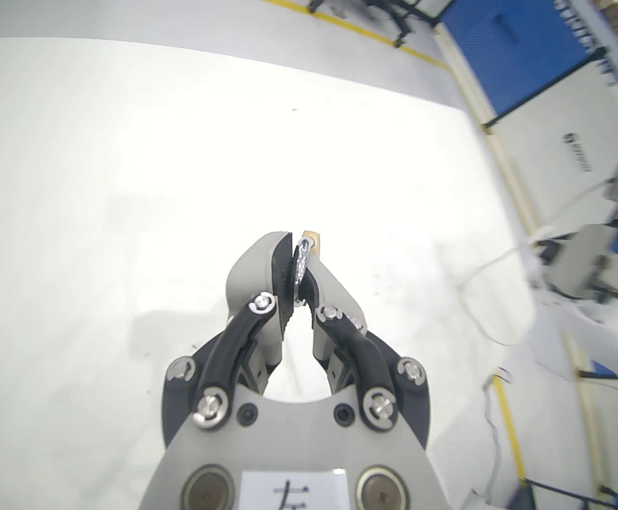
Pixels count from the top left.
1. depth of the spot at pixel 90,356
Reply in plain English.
Approximately 0.17 m.
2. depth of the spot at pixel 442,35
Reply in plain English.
Approximately 2.50 m.
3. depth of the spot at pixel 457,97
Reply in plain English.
Approximately 2.34 m.
